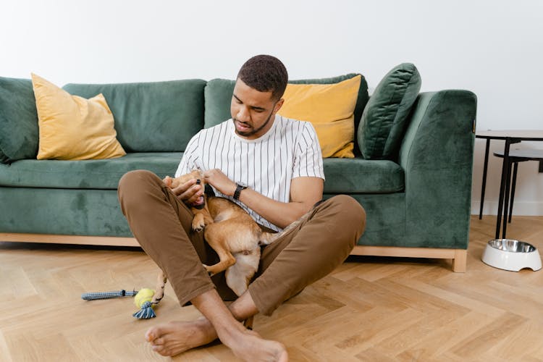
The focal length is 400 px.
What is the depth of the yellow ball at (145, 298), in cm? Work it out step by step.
Endpoints: (134, 303), (154, 290)
Real span ~ 9.0 cm
Apparent span = sqrt((154 - 134)**2 + (303 - 290)**2) = 24 px
Depth = focal length * real span / apparent span = 400 * 9.0 / 24 = 150.0 cm
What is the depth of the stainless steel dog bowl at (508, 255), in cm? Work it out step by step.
Endpoints: (481, 255), (542, 264)
Real span ~ 29.9 cm
Apparent span = sqrt((542 - 481)**2 + (264 - 255)**2) = 62 px
Depth = focal length * real span / apparent span = 400 * 29.9 / 62 = 192.9 cm
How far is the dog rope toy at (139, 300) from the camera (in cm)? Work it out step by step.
Endpoints: (81, 297), (155, 293)
Real span ~ 27.9 cm
Apparent span = sqrt((155 - 81)**2 + (297 - 293)**2) = 74 px
Depth = focal length * real span / apparent span = 400 * 27.9 / 74 = 150.8 cm
